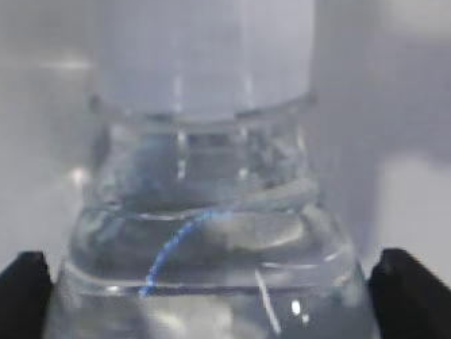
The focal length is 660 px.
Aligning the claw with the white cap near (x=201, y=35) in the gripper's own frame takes 0.1 cm to the left and 4.1 cm up.
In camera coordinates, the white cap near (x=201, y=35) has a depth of 11.4 cm.
